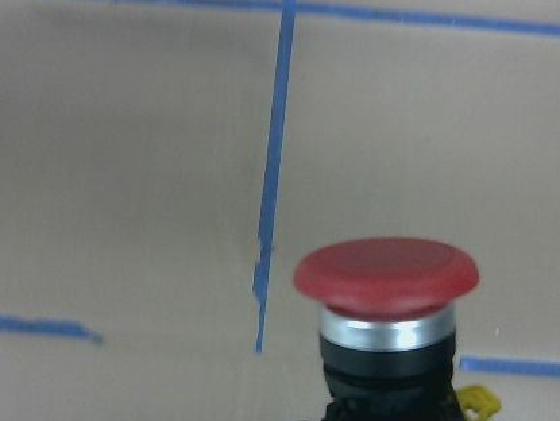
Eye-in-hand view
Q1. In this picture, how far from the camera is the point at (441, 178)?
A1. 44.8 centimeters

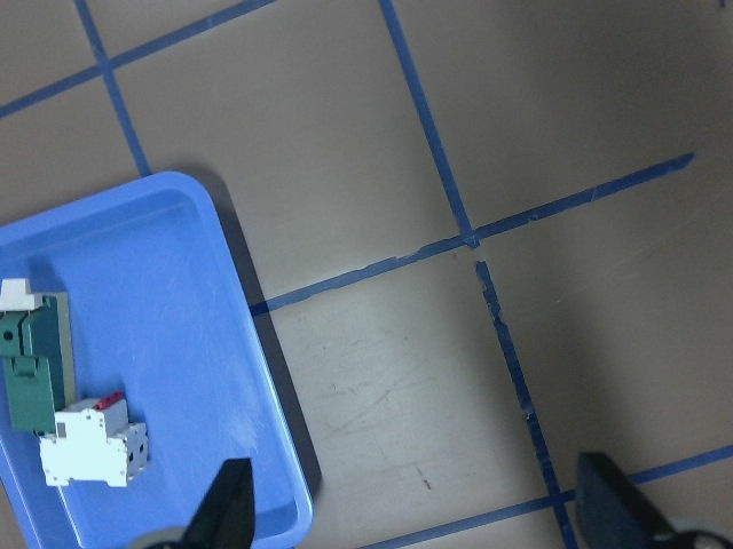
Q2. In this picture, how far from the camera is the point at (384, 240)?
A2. 44.0 centimeters

